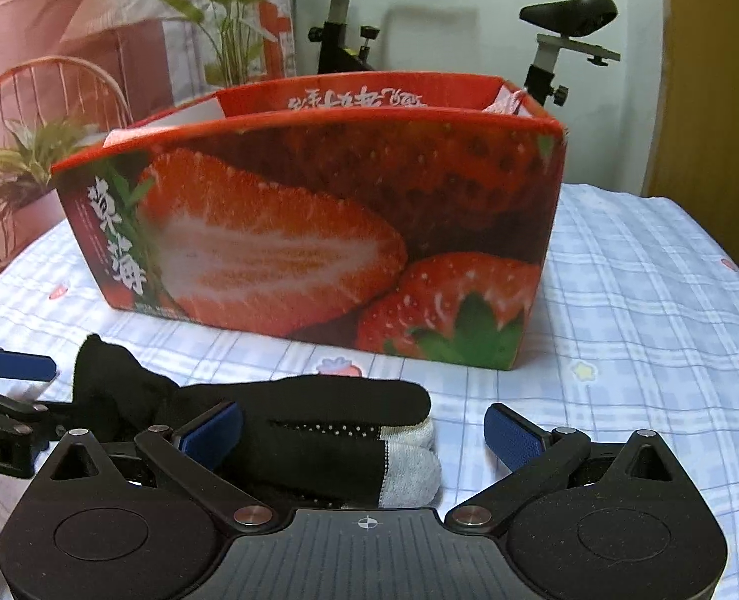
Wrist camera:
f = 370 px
Estimate the distance between the camera and the red strawberry-print box at (311,225). I need it in cm. Answer in a sentence. It's about 16.1 cm away.
camera to pixel (271,368) distance pls
I need it in cm. Tell me briefly. 20.1 cm.
Find an exercise bike. Give the pixel, then the depth in cm. (555,46), 63.8 cm
In this picture, how far from the camera is pixel (587,281) in cm? Tell me briefly. Somewhere near 24.5 cm.
